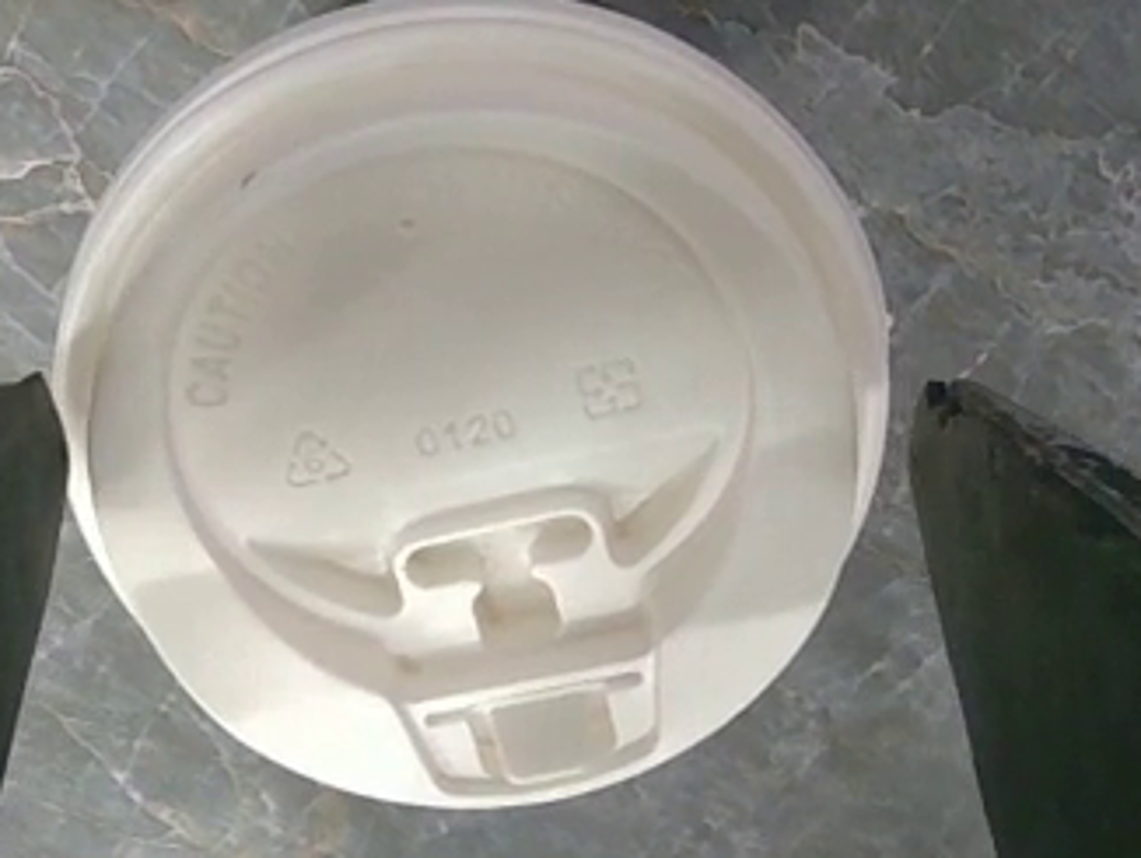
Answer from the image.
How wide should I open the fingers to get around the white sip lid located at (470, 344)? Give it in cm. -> roughly 8.7 cm
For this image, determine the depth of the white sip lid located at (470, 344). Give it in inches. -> Somewhere near 6.0 in.
